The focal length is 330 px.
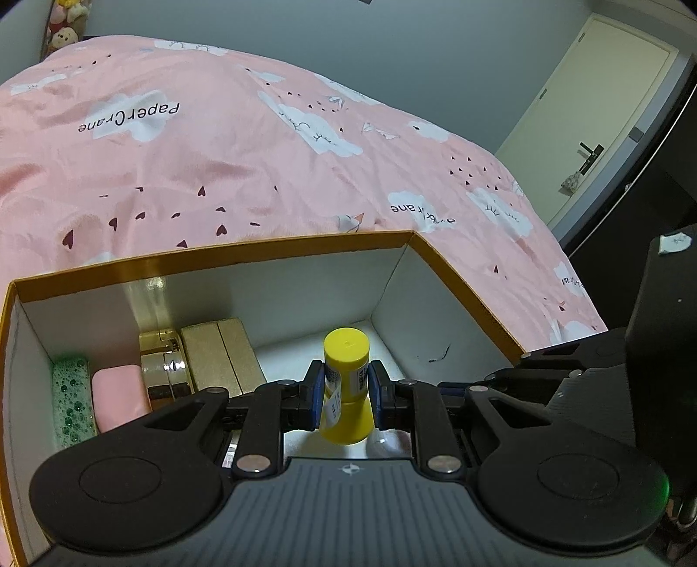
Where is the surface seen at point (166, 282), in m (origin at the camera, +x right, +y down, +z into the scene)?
(-0.110, -0.005, 0.174)

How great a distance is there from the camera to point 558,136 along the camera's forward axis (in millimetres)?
1770

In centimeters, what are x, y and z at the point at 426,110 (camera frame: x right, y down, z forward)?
(52.9, -124.2, 194.7)

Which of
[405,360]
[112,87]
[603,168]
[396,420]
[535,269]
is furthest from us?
[603,168]

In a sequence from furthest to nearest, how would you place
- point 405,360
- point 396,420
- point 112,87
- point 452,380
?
point 112,87 > point 405,360 > point 452,380 > point 396,420

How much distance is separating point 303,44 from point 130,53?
4.421 feet

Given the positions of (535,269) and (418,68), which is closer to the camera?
(535,269)

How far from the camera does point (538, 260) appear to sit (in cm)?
70.7

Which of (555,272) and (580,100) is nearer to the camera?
(555,272)

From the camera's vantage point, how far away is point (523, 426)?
76 mm

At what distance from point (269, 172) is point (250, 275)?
0.25m

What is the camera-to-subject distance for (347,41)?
1499 millimetres

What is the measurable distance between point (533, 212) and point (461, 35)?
1548 millimetres

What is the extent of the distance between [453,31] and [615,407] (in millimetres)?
2287

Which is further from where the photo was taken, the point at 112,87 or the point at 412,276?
the point at 112,87

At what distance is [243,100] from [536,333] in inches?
20.77

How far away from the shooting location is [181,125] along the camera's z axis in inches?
14.39

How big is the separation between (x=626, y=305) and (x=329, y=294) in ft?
6.61

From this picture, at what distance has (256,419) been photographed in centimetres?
8.0

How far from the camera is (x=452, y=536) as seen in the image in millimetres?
40

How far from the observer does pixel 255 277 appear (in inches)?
8.33

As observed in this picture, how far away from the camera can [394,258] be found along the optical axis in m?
0.28

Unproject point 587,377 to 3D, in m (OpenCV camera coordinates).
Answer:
(0.116, 0.042, 0.124)
